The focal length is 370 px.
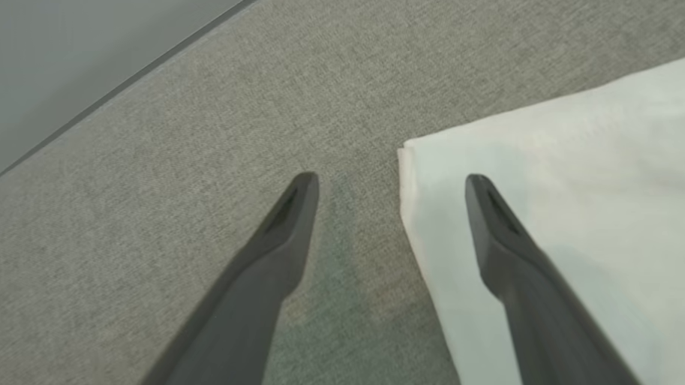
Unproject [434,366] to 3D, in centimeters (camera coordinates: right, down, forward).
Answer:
(3.0, 5.6, 12.0)

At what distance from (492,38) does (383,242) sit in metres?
0.089

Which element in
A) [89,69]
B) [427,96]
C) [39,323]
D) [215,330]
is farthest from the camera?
[89,69]

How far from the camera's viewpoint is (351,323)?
0.418 feet

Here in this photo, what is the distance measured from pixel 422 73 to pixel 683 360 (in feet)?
0.423

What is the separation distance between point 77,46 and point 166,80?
14.10 inches

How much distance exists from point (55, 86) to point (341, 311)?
1.685 feet

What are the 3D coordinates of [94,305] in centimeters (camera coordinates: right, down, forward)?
(-9.5, 4.3, 15.2)

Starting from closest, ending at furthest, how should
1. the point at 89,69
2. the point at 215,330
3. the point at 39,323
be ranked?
the point at 215,330 → the point at 39,323 → the point at 89,69

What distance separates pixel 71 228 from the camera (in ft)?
0.537

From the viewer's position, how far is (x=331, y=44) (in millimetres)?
152

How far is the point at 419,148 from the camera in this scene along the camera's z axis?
0.132 meters

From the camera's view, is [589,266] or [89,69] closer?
[589,266]

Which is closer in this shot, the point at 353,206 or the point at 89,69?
the point at 353,206

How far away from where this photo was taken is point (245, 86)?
0.158 meters

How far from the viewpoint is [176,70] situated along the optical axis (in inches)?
6.71

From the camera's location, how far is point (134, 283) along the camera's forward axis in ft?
0.490

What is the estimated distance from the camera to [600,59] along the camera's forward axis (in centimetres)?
12.2

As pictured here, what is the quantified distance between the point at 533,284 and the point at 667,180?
0.085 meters

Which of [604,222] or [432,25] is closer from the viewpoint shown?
[604,222]

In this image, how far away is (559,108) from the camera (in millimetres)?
123

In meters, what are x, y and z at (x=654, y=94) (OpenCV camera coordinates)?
(0.111, -0.034, 0.116)

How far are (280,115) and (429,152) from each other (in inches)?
2.43
